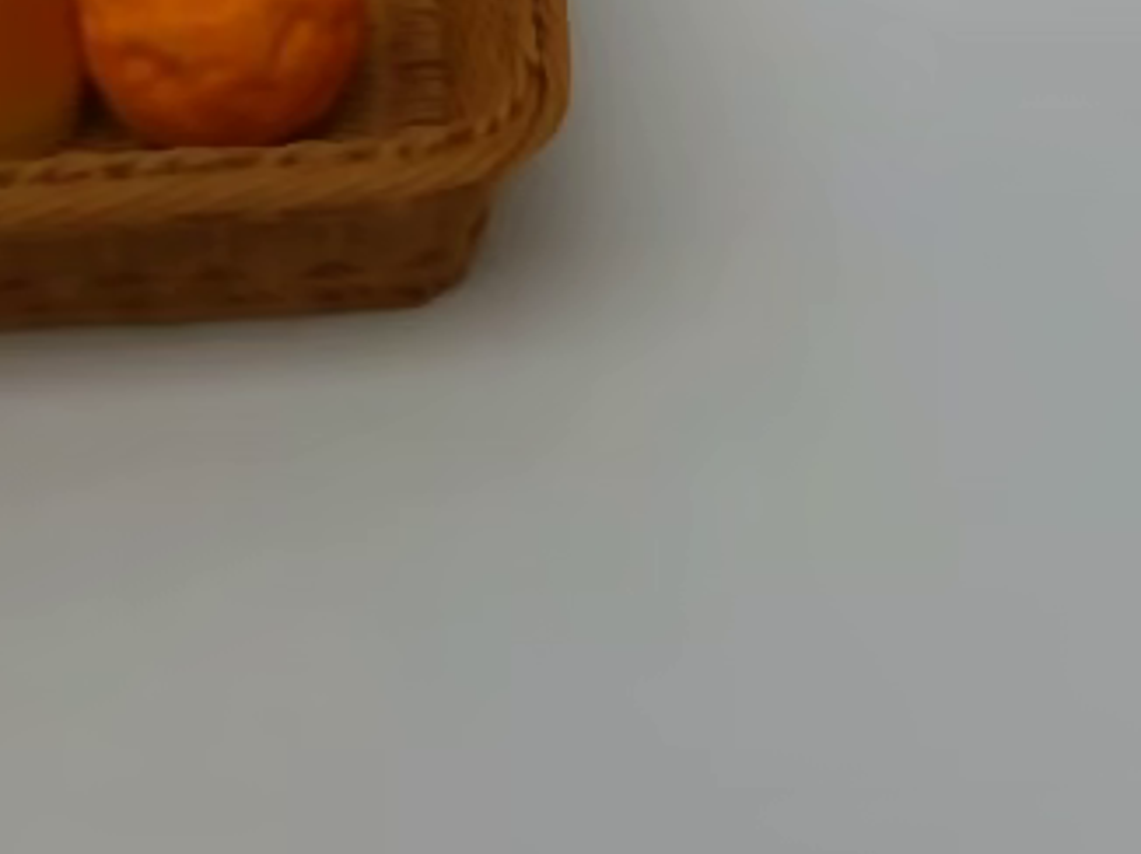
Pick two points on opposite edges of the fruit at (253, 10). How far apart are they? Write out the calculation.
Real span: about 6.9 cm
Endpoints: (82, 10), (365, 10)
Span in the image = 365 - 82 = 283 px
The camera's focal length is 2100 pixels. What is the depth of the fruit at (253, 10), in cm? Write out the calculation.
Depth = focal length * real span / span in the image = 2100 * 6.9 / 283 = 51.2 cm
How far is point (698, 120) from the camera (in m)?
0.582
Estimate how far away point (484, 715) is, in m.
0.449
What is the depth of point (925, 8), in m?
0.616
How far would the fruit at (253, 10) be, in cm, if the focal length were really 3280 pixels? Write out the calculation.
Depth = focal length * real span / span in the image = 3280 * 6.9 / 283 = 80.0 cm
